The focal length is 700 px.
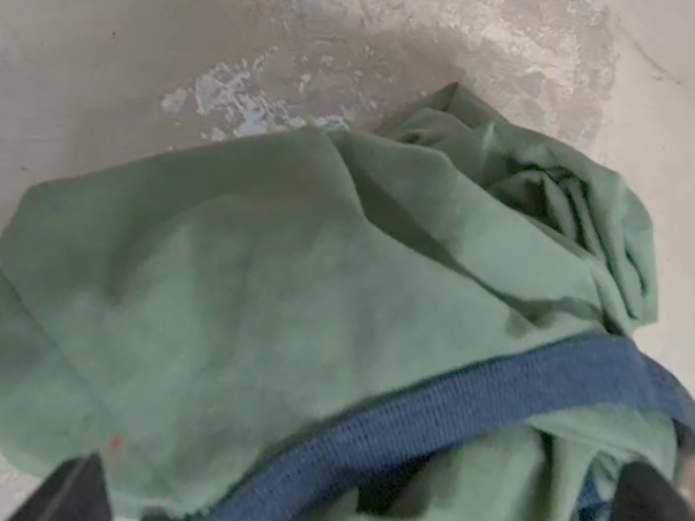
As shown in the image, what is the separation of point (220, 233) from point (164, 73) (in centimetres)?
11.1

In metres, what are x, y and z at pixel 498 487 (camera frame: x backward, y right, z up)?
(-0.197, 0.039, -0.052)

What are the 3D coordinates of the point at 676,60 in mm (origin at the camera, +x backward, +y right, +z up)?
(-374, 182, 104)

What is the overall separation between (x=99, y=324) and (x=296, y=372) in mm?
50

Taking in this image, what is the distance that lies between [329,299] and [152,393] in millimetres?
49

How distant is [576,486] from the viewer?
211 mm

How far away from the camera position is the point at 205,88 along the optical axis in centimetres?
27.6

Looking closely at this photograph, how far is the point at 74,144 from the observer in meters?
0.258

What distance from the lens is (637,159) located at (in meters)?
0.358

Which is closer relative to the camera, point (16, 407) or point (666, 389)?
point (16, 407)

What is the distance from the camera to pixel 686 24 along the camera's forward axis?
1.240ft

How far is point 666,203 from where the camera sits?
364 mm

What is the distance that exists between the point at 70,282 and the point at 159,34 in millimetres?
121

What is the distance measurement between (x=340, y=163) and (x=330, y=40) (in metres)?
0.121

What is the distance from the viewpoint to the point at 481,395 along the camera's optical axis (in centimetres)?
18.9

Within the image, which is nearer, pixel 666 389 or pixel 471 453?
pixel 471 453

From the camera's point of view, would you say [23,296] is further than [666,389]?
No

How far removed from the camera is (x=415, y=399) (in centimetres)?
18.6

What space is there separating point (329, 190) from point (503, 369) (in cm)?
6.2

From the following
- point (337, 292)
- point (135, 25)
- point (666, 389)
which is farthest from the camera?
point (135, 25)

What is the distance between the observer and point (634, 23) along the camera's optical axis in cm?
36.4

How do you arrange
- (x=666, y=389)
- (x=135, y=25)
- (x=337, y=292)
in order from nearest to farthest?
(x=337, y=292), (x=666, y=389), (x=135, y=25)

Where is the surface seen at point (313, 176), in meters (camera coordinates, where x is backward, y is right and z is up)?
(-0.191, -0.009, 0.022)
